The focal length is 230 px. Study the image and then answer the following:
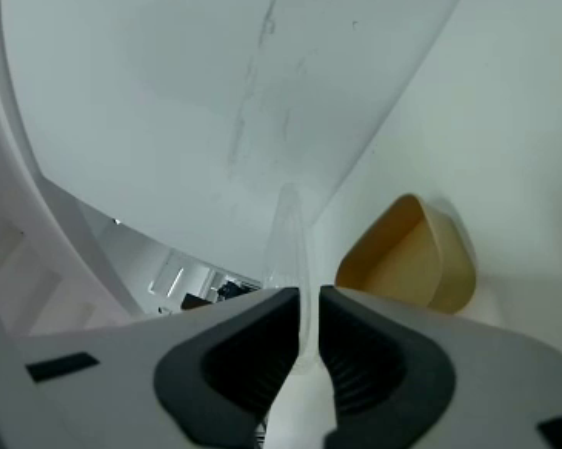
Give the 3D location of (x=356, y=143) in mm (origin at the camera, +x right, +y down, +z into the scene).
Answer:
(159, -167, 451)

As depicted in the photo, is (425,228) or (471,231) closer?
(471,231)

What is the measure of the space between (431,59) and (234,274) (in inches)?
39.04

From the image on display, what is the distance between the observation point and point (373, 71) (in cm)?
32.7

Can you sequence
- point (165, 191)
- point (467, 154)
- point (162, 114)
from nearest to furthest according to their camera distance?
point (467, 154)
point (162, 114)
point (165, 191)

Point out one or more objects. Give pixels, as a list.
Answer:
- thin clear lid (291, 245)

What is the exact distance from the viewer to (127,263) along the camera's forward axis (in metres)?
3.689

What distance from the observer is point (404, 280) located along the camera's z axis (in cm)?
21.4

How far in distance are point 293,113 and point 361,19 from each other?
21.7 centimetres

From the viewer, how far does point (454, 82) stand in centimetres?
19.1

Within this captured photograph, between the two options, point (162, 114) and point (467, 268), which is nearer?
point (467, 268)

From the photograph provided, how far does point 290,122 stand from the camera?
447 millimetres

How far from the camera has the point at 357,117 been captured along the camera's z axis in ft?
1.327

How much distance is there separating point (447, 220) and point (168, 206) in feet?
2.582

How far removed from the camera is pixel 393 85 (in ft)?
1.106

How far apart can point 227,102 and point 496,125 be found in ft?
1.513

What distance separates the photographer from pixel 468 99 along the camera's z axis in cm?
16.9

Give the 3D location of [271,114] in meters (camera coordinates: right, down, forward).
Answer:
(-0.022, -0.224, 0.441)
